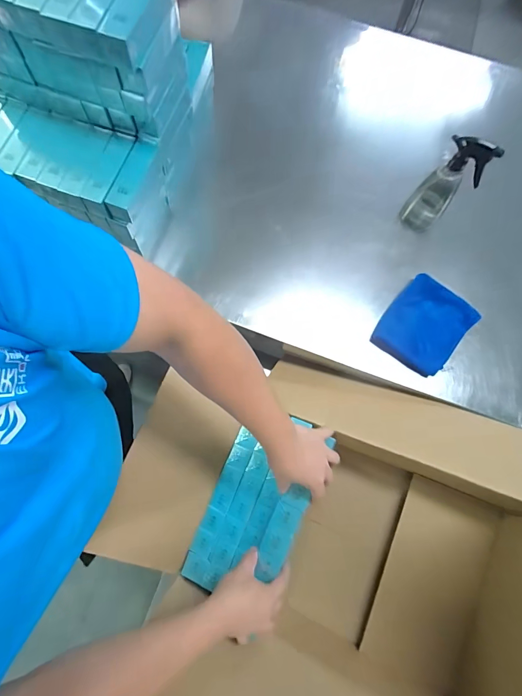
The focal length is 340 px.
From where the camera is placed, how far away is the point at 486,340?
0.809 metres

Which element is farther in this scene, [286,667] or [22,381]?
[286,667]

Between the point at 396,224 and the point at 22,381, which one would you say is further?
the point at 396,224

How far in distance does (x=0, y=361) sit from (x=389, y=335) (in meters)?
0.676

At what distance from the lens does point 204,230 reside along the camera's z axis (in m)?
0.861

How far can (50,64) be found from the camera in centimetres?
57.1

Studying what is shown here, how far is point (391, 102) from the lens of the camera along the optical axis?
40.49 inches

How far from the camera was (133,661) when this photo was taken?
368 millimetres

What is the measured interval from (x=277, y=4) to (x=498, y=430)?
123.6cm

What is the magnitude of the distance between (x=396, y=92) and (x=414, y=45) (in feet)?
0.330

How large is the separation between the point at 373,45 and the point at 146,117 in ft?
2.388

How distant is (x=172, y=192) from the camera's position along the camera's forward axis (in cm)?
77.9

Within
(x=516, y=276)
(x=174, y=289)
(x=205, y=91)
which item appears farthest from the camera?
(x=516, y=276)

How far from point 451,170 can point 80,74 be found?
67.2 cm

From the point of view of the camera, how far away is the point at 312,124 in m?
1.052

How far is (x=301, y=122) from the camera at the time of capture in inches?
42.50

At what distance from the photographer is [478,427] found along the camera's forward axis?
0.683 meters

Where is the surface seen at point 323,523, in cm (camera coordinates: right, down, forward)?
(13.1, 38.2, 72.0)

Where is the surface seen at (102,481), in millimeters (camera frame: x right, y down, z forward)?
(-211, 179, 430)

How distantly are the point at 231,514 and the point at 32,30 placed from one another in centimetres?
83.5

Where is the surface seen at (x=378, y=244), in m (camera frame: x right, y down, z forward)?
(0.268, -0.234, 0.850)

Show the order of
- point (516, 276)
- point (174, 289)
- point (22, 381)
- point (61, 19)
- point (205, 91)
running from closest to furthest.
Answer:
point (22, 381) < point (174, 289) < point (61, 19) < point (205, 91) < point (516, 276)
